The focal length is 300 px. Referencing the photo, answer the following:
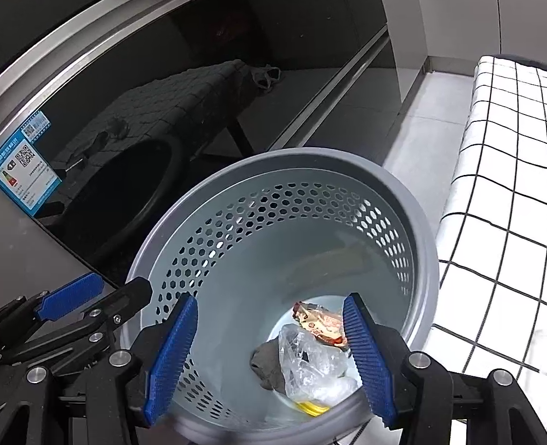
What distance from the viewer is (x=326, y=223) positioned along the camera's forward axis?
0.33 m

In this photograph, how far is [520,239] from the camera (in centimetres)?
17.1

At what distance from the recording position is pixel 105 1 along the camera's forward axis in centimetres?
19.1

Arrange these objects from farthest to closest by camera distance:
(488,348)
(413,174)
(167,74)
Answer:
(413,174)
(167,74)
(488,348)

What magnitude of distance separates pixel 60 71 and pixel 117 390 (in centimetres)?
26.7

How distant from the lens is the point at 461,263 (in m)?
0.18

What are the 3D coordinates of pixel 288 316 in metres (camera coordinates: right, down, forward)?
(0.024, 0.149, 0.461)

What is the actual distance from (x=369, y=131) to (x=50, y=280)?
73.1 centimetres

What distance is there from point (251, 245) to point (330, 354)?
0.551 feet

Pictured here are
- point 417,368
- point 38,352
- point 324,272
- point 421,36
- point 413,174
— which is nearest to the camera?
point 417,368

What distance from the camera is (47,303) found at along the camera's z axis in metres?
0.15

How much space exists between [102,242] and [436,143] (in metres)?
0.96

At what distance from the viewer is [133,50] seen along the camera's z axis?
0.781 ft

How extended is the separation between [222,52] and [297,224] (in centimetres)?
23.3

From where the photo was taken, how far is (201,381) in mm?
270

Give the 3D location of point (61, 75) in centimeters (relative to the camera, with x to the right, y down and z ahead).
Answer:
(-18.6, -13.1, 19.1)

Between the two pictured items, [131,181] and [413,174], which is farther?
[413,174]

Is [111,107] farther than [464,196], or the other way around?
[111,107]

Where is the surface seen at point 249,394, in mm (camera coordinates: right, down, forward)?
(-33, 236, 362)

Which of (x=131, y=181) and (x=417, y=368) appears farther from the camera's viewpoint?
(x=131, y=181)

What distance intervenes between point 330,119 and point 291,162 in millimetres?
314

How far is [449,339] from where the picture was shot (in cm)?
15.4

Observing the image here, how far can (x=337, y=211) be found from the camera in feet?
1.02
